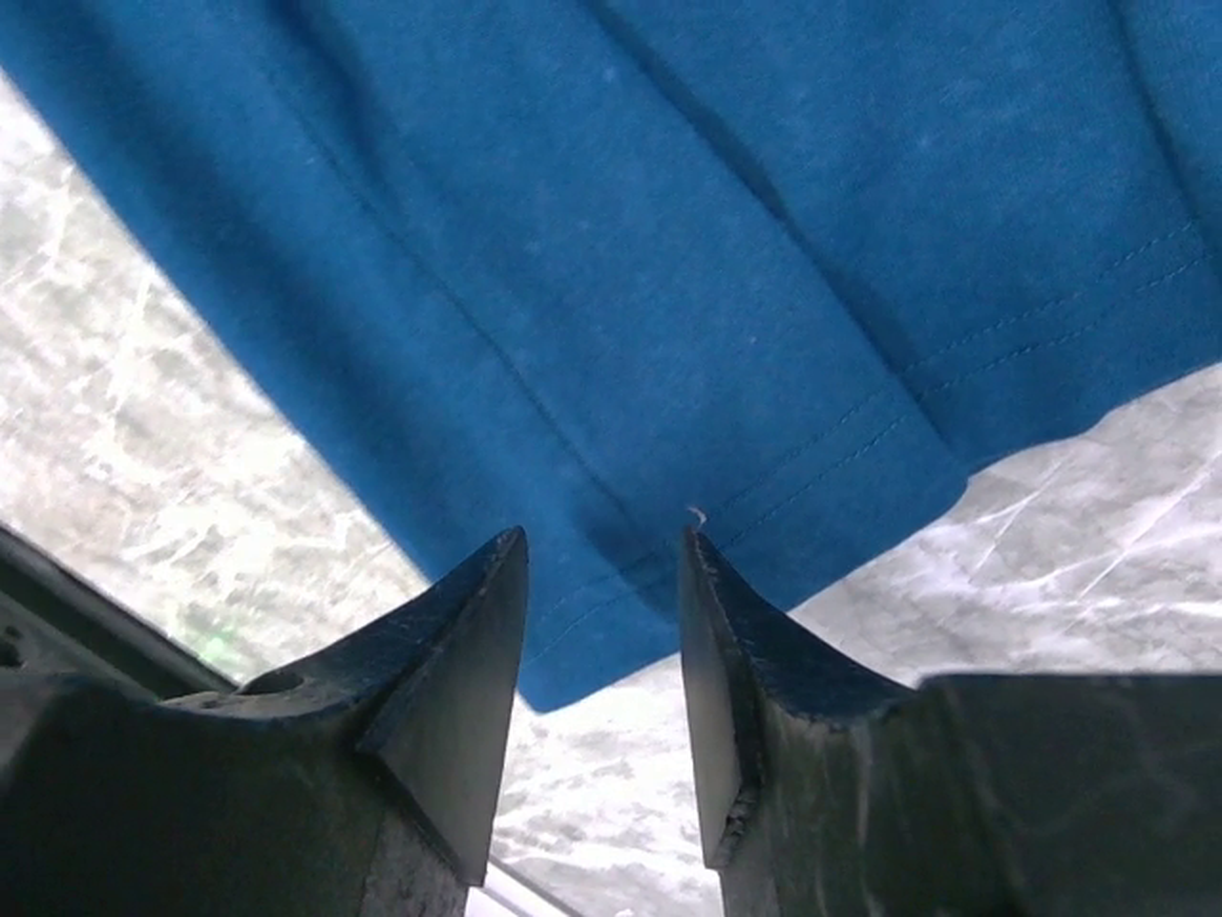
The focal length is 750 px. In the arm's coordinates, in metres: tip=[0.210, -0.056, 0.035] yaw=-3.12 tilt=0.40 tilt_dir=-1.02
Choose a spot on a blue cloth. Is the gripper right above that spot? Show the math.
Blue cloth: pixel (579, 272)
Spot straight below the gripper: (622, 492)
Offset right in the picture ≈ -0.009 m
Offset up in the picture ≈ 0.048 m
Picture right, in the arm's axes = (cos(yaw), sin(yaw)) = (cos(-3.12), sin(-3.12)) = (-1.000, -0.022)
Picture up, in the arm's axes = (-sin(yaw), cos(yaw)) = (0.022, -1.000)
Move = offset right × picture right + offset up × picture up = -0.009 × (-1.000, -0.022) + 0.048 × (0.022, -1.000) = (0.010, -0.048) m
Target = tip + move = (0.210, -0.056) + (0.010, -0.048) = (0.220, -0.104) m
Distance to move = √(0.010² + (-0.048)²) = 0.049 m
Lined up (within 0.02 m)? 0.049 ≥ 0.02, so no
